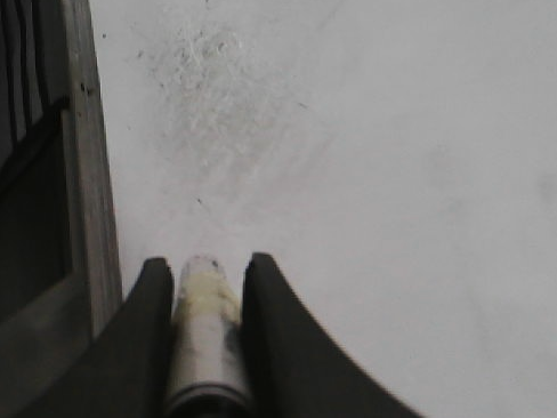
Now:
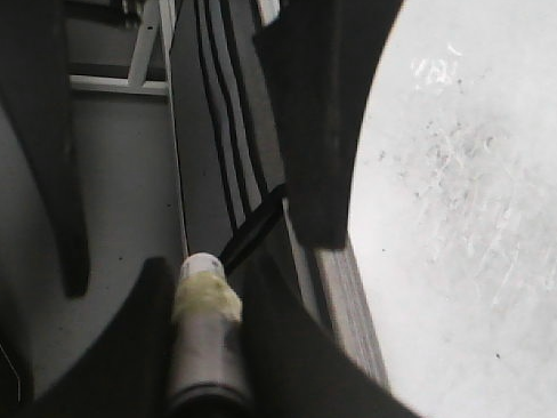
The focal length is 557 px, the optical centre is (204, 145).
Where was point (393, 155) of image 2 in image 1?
[148, 55]
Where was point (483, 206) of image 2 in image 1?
[208, 94]
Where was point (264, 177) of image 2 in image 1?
[47, 93]
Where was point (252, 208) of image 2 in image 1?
[33, 121]
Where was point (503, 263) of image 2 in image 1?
[215, 136]
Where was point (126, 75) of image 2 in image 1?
out of view
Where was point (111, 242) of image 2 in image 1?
out of view
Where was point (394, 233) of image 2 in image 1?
[139, 115]
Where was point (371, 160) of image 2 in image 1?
[131, 57]
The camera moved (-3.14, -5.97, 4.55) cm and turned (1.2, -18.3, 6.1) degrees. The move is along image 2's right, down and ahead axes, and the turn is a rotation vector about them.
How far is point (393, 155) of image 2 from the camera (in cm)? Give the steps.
In image 1: (148, 55)
Lens distortion: small
Corrected for the turn = (148, 55) rotated by (-1.2, 18.3, -6.1) degrees = (319, 63)
Disparity in y = 63 - 155 = -92 px
Pixels from centre = 63 - 145 = -82 px
Depth = (focal length * move down - pixels from centre * move ahead) / disparity = (557 * (-5.97) - (-82) * 4.55) / (-92) = (-3325.29 - (-373.1)) / (-92) = -2952.19 / (-92) = 32.1 cm
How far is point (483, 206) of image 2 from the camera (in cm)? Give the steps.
In image 1: (208, 94)
Lens distortion: small
Corrected for the turn = (208, 94) rotated by (-1.2, 18.3, -6.1) degrees = (387, 93)
Disparity in y = 93 - 206 = -113 px
Pixels from centre = 93 - 145 = -52 px
Depth = (focal length * move down - pixels from centre * move ahead) / disparity = (557 * (-5.97) - (-52) * 4.55) / (-113) = (-3325.29 - (-236.6)) / (-113) = -3088.69 / (-113) = 27.3 cm
